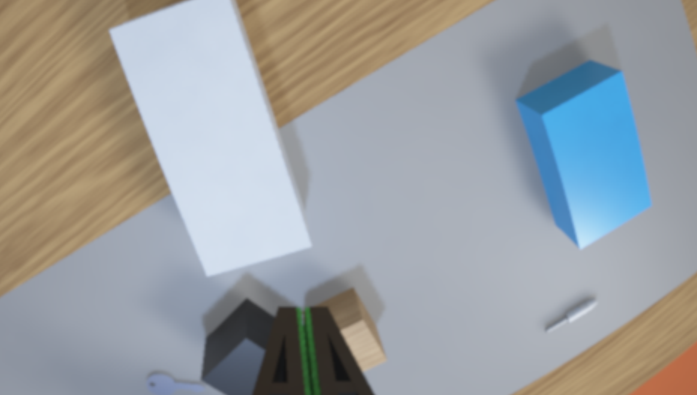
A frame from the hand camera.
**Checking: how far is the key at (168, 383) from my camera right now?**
The range from the camera to the key at (168, 383) is 35.7 cm.

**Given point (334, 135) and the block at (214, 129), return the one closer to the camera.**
Measured from the camera, the closer of point (334, 135) and the block at (214, 129) is the block at (214, 129).

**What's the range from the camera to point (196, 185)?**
The estimated depth of point (196, 185) from the camera is 26.4 cm.

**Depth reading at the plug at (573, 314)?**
The plug at (573, 314) appears at a camera distance of 38.2 cm.

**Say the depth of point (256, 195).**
The scene depth at point (256, 195) is 27.0 cm.

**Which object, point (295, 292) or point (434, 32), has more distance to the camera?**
Comparing point (295, 292) with point (434, 32), the object at greater depth is point (295, 292).

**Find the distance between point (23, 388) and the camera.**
From the viewpoint of this photo, point (23, 388) is 34.8 cm away.

